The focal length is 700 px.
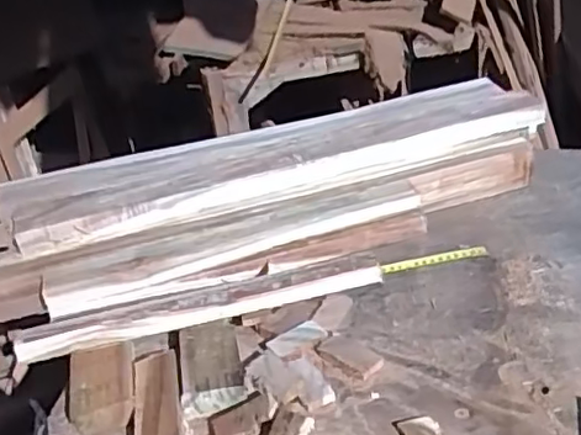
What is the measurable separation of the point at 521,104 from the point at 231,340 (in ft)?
1.81

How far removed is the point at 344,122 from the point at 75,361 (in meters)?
0.49

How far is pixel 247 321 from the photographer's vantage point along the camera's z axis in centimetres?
74.8

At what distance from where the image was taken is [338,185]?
89.8 centimetres

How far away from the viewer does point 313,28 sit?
209.3 cm

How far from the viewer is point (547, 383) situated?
2.154ft

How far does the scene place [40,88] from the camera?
217.5cm

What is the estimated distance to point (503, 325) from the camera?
73.5cm

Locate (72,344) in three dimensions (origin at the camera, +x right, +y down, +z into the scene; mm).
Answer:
(-234, 136, 746)

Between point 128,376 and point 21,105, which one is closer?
point 128,376

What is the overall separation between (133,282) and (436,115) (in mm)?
487

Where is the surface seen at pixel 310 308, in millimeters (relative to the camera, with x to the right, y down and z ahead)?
(22, 102, 777)

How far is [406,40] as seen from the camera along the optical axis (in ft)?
6.90

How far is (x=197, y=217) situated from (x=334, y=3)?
5.074 ft

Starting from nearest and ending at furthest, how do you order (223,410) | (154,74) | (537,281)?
(223,410)
(537,281)
(154,74)

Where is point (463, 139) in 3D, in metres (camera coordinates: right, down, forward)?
(0.239, -0.107, 0.975)

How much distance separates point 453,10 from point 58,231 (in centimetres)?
158.3

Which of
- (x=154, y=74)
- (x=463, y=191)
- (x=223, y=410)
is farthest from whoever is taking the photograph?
(x=154, y=74)

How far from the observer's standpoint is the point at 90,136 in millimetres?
2174

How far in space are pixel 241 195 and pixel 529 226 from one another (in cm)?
36.9

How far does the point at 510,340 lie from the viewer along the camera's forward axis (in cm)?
71.2

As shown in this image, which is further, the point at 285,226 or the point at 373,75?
the point at 373,75
